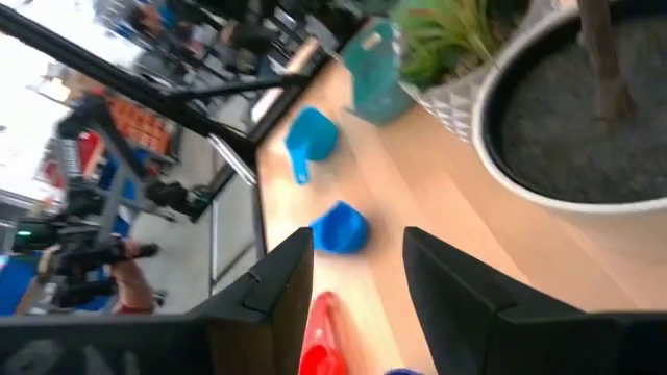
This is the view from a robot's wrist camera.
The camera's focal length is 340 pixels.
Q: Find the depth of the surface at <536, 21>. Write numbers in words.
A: twenty-two centimetres
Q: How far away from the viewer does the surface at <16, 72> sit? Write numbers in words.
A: two hundred ninety centimetres
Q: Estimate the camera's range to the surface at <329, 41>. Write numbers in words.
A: sixty-eight centimetres
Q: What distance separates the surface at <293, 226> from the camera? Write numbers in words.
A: fifty-three centimetres
